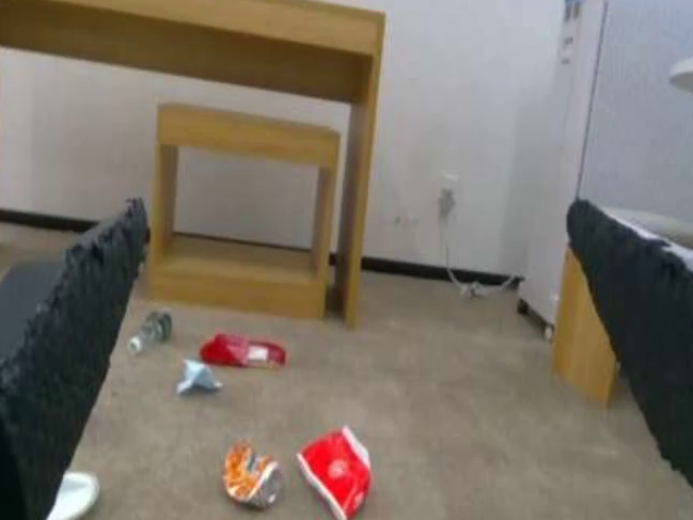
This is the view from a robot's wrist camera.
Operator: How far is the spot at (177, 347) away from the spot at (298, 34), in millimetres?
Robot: Estimated: 756 mm.
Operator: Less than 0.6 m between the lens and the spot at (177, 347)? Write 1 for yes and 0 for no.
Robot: 0
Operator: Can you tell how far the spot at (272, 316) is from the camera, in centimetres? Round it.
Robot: Roughly 162 cm from the viewpoint.
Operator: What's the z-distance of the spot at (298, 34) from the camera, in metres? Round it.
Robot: That's 1.50 m.
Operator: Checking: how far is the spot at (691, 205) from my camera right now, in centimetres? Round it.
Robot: The camera is 181 cm from the spot at (691, 205).
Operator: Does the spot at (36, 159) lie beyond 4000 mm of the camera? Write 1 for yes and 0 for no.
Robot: 0
